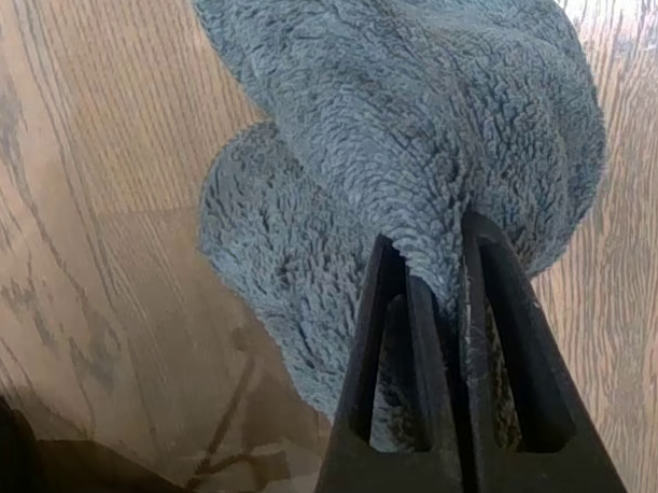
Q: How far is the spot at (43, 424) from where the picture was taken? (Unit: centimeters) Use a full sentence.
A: The spot at (43, 424) appears at a camera distance of 56.3 centimeters.
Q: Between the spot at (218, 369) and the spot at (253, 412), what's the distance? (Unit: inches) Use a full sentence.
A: The real-world distance between the spot at (218, 369) and the spot at (253, 412) is approximately 1.8 inches.
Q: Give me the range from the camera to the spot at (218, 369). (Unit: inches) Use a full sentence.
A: In camera coordinates, the spot at (218, 369) has a depth of 20.9 inches.
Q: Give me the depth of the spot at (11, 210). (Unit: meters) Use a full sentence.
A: From where the picture was taken, the spot at (11, 210) is about 0.492 meters away.
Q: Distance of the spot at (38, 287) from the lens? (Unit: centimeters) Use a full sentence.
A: Relative to the camera, the spot at (38, 287) sits at a depth of 51.4 centimeters.
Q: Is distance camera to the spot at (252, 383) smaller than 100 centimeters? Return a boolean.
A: True
